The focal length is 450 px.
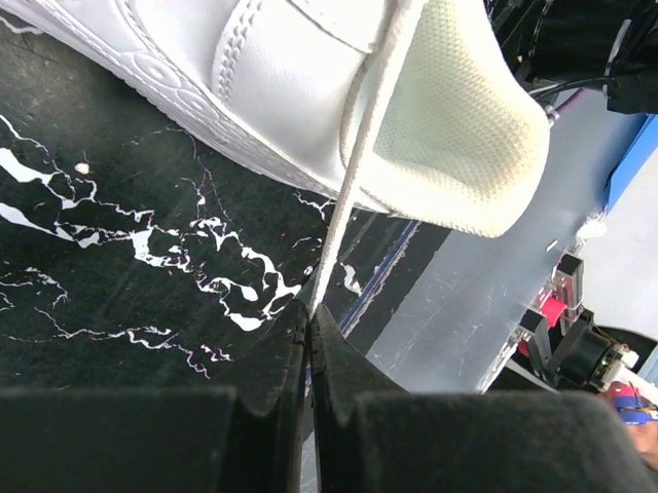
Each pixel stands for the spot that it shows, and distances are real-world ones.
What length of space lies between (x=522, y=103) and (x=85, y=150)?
14.4 centimetres

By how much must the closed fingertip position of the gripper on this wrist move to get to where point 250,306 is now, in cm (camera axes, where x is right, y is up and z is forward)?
(-3.6, -1.4, 9.6)

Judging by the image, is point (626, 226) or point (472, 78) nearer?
point (472, 78)

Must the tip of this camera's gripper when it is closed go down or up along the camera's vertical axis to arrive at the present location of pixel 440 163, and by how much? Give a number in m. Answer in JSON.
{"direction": "up", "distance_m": 0.046}

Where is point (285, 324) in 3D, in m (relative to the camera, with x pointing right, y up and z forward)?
(-0.012, -0.021, 0.118)

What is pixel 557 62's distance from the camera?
31.3 centimetres

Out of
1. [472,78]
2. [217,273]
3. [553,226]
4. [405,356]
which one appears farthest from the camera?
[553,226]

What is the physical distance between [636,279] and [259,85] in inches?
91.75

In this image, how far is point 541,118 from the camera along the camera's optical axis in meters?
0.139

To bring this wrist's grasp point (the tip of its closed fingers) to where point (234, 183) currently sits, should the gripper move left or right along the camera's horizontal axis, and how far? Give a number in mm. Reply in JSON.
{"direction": "left", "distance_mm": 35}

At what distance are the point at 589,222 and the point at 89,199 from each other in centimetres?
72.4

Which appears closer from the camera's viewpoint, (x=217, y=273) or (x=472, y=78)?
(x=472, y=78)

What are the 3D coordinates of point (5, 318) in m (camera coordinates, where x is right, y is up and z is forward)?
(-0.117, -0.026, 0.155)

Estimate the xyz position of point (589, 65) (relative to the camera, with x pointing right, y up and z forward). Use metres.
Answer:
(0.173, 0.120, 0.299)

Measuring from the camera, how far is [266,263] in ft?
0.785

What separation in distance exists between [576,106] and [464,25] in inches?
15.76

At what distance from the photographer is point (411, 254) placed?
0.347 m

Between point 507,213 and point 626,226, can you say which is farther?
point 626,226

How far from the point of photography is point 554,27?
0.305m

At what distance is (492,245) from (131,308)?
0.375 meters

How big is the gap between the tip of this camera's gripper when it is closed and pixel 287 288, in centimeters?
11.3

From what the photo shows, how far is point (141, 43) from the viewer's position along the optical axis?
0.095 m

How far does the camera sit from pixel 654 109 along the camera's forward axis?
28.0 centimetres

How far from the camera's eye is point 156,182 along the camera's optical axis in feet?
0.574

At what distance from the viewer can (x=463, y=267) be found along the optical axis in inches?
17.15

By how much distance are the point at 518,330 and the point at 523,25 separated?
51.2 centimetres

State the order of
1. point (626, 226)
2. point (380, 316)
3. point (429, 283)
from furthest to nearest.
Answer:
point (626, 226)
point (429, 283)
point (380, 316)
